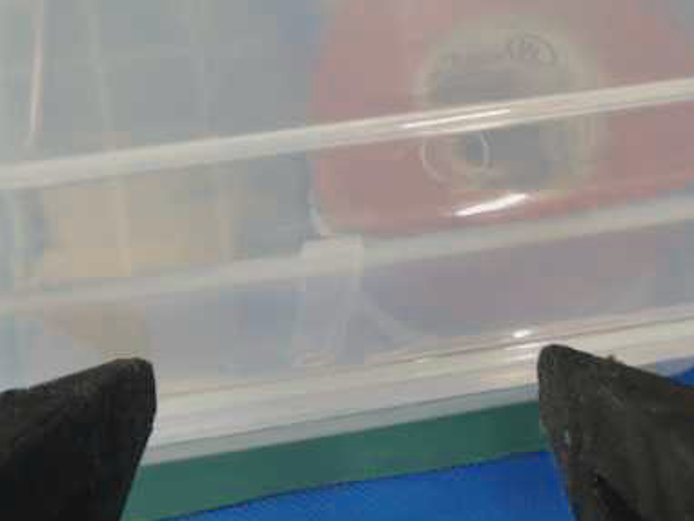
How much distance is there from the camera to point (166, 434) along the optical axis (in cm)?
24.4

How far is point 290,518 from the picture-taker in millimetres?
278

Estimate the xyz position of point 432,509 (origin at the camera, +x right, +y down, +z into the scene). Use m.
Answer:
(0.020, 0.059, 0.280)

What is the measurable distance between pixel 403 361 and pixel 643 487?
136 millimetres

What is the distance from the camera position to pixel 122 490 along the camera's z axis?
0.140 metres

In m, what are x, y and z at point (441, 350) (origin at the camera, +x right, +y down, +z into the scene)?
(0.020, 0.019, 0.250)

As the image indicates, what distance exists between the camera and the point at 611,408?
0.408 ft

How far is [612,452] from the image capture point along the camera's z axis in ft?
0.408

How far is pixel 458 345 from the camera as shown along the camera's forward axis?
249 mm

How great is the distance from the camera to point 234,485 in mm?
278

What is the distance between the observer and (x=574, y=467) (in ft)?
0.458

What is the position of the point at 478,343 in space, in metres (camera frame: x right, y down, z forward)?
(0.028, 0.018, 0.250)

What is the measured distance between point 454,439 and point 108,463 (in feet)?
0.526

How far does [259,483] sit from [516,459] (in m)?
0.062

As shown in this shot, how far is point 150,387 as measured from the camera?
151 millimetres
